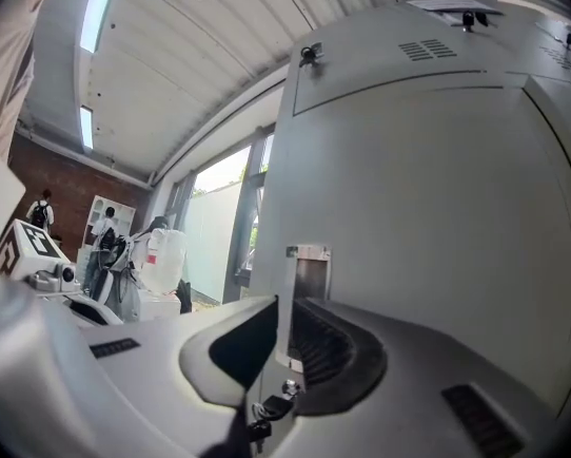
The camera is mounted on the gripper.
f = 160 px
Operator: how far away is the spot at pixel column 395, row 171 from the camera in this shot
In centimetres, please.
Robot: I'd estimate 10.2 centimetres.
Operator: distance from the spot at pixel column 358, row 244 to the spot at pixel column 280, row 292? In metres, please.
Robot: I get 0.079 metres.
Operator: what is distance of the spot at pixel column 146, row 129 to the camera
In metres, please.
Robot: Estimated at 1.752 metres.
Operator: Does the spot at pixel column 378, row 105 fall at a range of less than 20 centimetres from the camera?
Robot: yes
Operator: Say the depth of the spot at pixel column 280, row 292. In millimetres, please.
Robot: Somewhere near 138 millimetres.
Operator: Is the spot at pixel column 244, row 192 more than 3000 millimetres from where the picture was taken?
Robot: no
